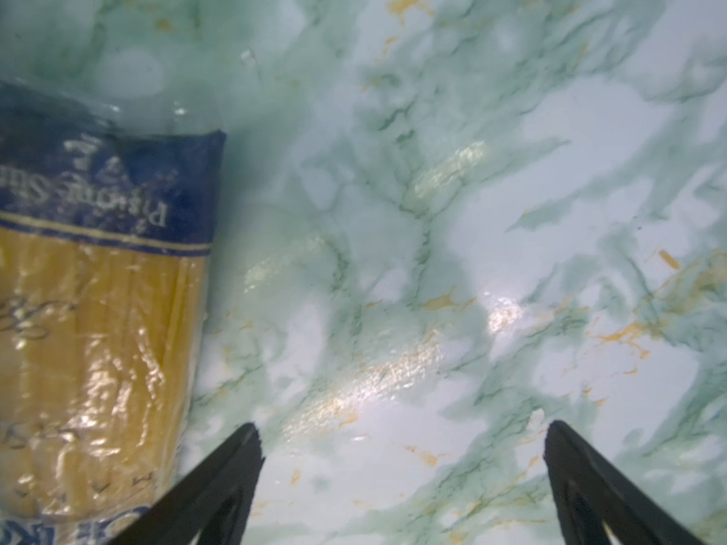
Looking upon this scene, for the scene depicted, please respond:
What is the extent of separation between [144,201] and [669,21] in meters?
0.166

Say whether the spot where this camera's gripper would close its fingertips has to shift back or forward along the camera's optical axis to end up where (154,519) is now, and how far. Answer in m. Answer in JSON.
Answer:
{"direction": "back", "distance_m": 0.033}

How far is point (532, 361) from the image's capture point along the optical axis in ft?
0.397

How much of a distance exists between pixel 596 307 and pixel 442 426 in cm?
8.0

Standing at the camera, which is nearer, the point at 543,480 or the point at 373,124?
the point at 373,124

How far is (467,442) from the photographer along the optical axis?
0.134 meters

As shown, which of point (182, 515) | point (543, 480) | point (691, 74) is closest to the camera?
point (182, 515)

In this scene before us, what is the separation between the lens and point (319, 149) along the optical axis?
104 millimetres

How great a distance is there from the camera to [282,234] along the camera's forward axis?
0.113 meters

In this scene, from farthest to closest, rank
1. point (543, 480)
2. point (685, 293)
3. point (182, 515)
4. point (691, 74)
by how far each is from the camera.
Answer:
point (543, 480), point (685, 293), point (691, 74), point (182, 515)

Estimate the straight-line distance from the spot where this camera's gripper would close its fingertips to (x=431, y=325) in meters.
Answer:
0.041

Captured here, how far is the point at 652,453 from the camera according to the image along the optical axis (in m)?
0.131

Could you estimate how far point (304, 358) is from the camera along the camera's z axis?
5.01 inches

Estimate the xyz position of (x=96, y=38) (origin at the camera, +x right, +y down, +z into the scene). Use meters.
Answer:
(-0.079, -0.066, 0.100)

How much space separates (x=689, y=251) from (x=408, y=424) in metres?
0.130

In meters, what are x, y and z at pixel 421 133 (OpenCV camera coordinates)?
(0.020, -0.044, 0.100)

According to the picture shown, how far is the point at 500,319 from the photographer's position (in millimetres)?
116

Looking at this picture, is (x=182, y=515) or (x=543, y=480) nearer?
(x=182, y=515)

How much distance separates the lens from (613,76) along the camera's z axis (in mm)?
89

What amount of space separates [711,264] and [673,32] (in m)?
0.082

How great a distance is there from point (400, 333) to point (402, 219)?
0.043m

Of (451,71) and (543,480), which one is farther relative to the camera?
(543,480)

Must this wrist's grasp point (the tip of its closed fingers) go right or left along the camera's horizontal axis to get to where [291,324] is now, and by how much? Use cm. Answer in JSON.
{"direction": "left", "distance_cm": 3.8}

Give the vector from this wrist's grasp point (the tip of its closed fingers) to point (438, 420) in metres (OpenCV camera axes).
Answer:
(0.023, 0.013, 0.037)

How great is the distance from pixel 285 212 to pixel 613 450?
17.6 cm

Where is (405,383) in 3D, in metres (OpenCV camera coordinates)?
(0.019, 0.043, 0.128)

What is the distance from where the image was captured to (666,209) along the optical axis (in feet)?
0.326
